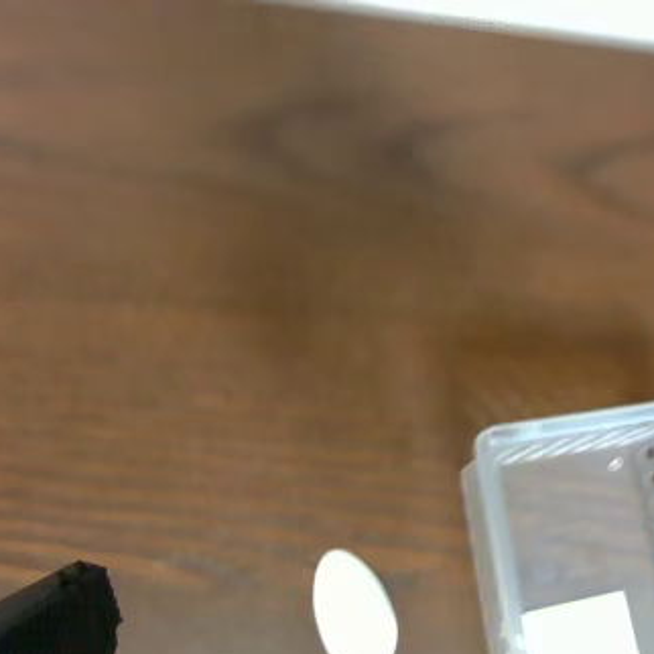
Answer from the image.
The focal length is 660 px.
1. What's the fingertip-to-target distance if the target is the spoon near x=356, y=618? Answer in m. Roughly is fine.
0.26
